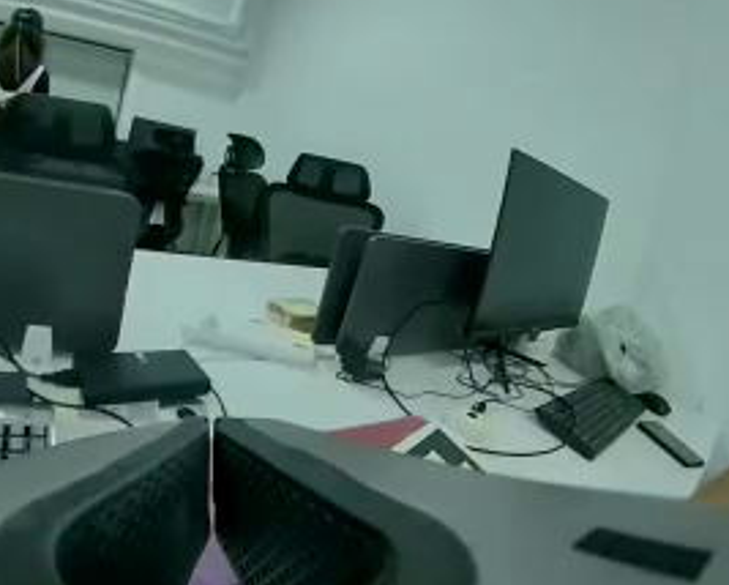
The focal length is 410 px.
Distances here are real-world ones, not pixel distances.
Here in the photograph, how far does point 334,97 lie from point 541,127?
1.353 metres

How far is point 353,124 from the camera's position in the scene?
231.7cm

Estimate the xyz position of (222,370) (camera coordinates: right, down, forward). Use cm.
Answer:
(-22.1, 13.2, 64.3)

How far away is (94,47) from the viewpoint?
2444mm

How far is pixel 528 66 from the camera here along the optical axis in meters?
1.574

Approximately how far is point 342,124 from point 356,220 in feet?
3.100

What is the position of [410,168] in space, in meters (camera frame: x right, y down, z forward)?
(0.245, -0.596, 2.032)

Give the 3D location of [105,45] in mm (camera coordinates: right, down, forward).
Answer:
(-1993, -2020, 2480)

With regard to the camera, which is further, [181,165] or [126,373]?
[181,165]

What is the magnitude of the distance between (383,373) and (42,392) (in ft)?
1.904

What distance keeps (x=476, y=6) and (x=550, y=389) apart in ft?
5.413

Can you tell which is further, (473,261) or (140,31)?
(140,31)

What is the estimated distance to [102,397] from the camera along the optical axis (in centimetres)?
43.4

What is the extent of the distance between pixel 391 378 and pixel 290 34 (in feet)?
9.636

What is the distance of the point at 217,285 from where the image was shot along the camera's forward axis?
1004 mm

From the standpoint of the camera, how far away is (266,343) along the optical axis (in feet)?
2.361

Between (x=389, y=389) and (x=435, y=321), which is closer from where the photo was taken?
(x=389, y=389)

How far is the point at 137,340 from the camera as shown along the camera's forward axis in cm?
61.8

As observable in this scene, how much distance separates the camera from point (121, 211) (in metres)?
0.447

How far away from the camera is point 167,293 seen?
2.768 feet

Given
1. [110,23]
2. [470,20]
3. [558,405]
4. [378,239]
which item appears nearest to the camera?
[378,239]

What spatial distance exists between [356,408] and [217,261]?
2.403 feet

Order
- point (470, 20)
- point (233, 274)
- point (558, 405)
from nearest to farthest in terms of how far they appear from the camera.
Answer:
point (558, 405), point (233, 274), point (470, 20)
